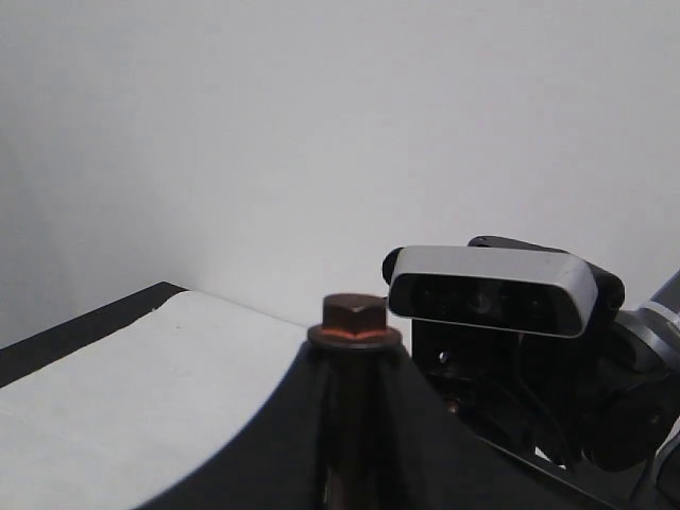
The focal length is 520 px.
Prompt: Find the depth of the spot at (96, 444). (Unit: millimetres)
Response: 500 mm

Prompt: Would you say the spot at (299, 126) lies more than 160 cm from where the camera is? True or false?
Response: false

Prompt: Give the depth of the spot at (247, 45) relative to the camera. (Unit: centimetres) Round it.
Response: 72 cm

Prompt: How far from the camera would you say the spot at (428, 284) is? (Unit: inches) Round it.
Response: 8 in

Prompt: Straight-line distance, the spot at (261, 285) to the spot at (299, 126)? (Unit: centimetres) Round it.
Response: 26 cm

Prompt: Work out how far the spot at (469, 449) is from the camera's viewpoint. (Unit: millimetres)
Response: 75 mm

